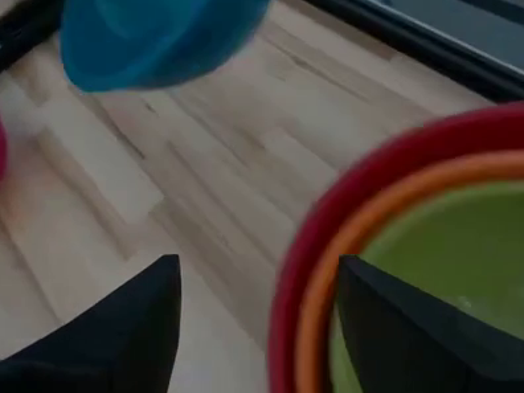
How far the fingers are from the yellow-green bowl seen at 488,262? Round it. 21 cm
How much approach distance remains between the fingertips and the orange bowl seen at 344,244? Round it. 11 cm
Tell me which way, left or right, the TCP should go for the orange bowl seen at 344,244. Right
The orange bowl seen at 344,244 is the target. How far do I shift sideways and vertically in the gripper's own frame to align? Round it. Right: 6 cm; down: 5 cm
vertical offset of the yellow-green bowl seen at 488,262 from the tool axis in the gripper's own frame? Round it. Down: 7 cm
